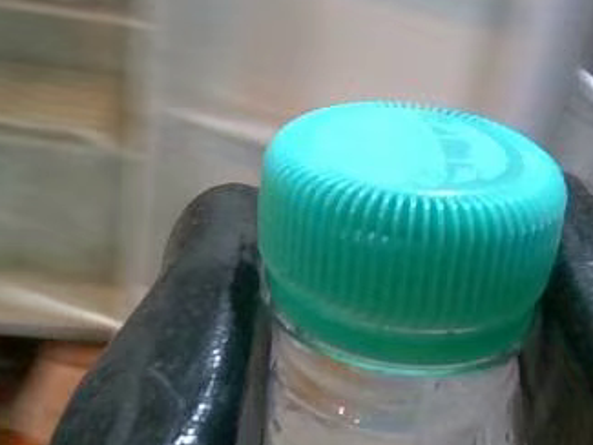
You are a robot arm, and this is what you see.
the green cap at x=409, y=217 depth estimate: 63 mm
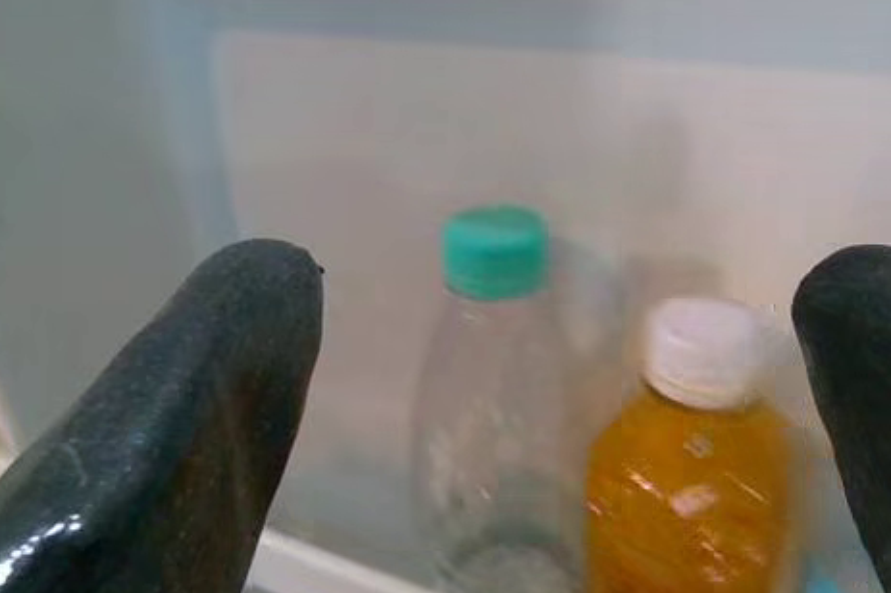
the teal cap at x=495, y=245 depth estimate: 212 mm
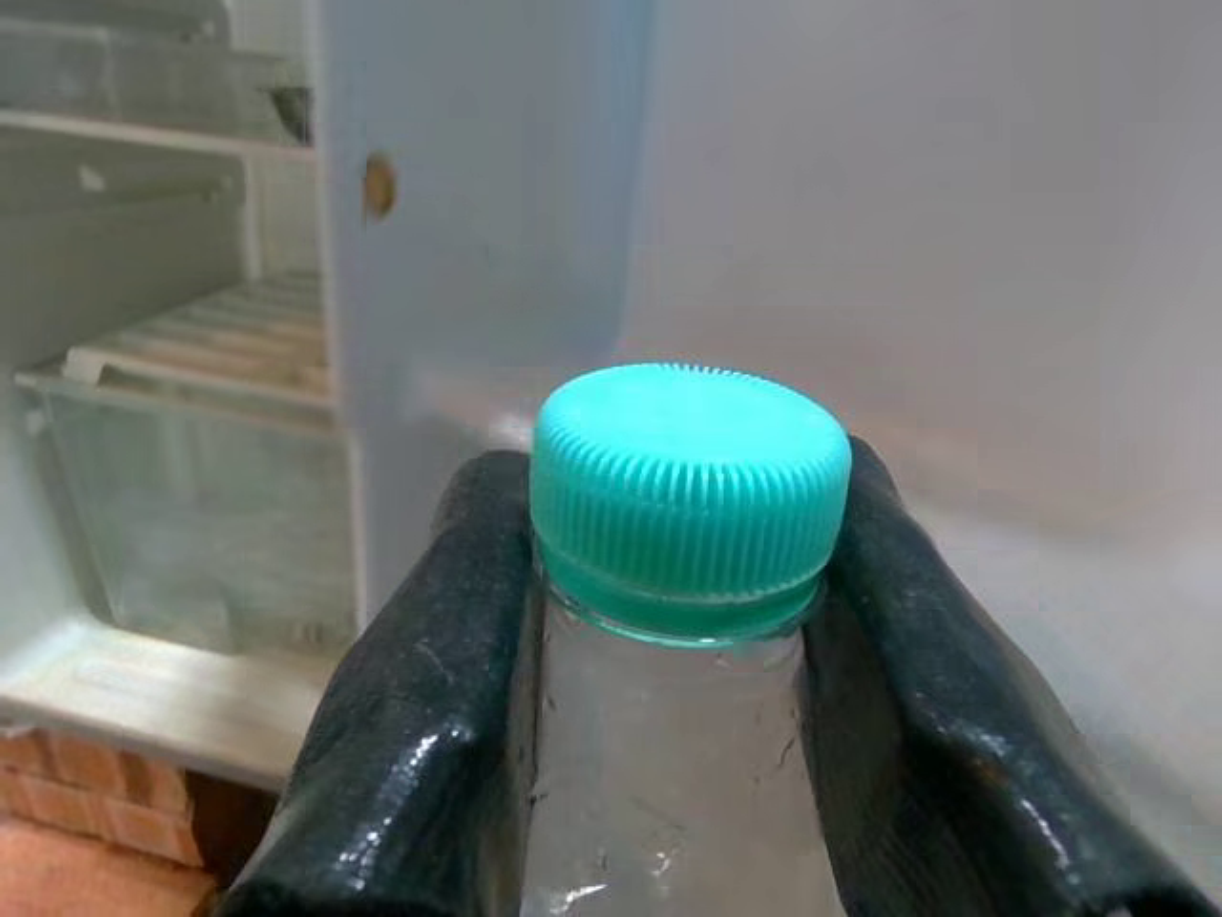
the green cap at x=690, y=486 depth estimate: 62 mm
